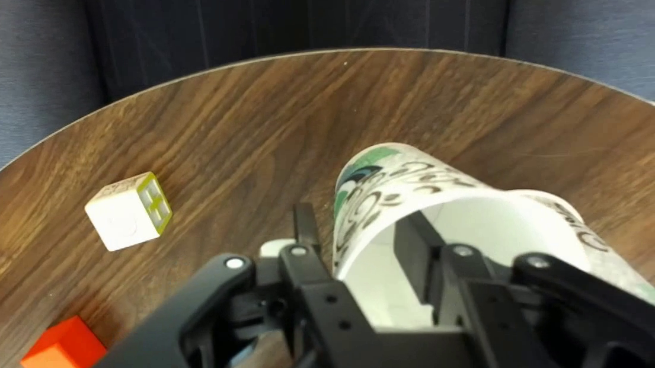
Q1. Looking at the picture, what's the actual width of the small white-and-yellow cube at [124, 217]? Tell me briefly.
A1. 41 mm or so.

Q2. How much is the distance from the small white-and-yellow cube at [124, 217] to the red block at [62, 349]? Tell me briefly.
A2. I'd say 101 mm.

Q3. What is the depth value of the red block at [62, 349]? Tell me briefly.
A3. I'd say 261 mm.

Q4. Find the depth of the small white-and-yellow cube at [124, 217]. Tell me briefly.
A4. That's 229 mm.

